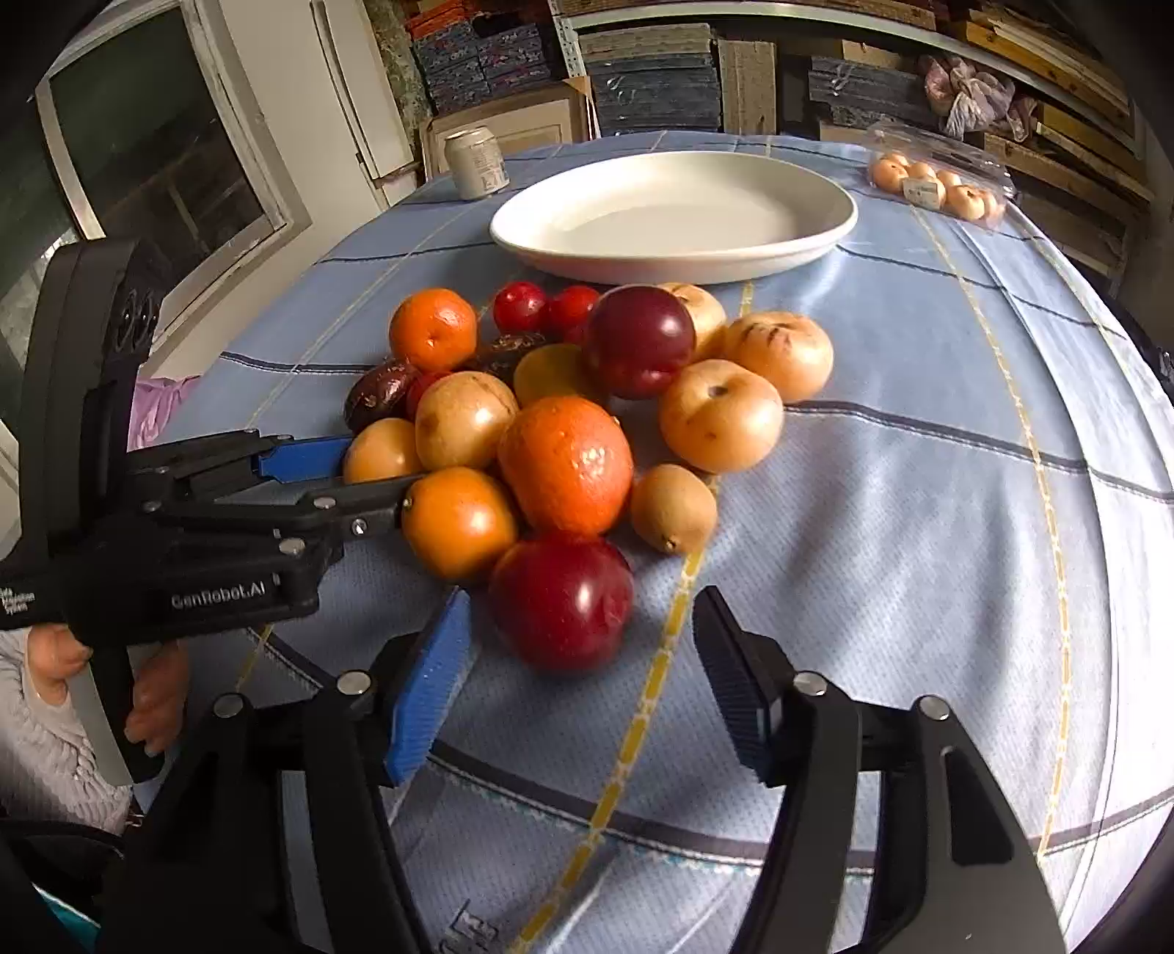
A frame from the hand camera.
**Question:** Teleop here, how wide is the red fruit located at (560,591) so I can set the jaws, in mm?
**Answer:** 39 millimetres

**Question:** Tell me how wide the small orange fruit located at (564,455) is. (in mm)
**Answer:** 38 millimetres

**Question:** Determine the distance from the red fruit located at (560,591) to the red apple located at (519,303). (in mm)
**Answer:** 156 millimetres

**Question:** Which one is more in the foreground, the red apple located at (519,303) or the red fruit located at (560,591)?
**Answer:** the red fruit

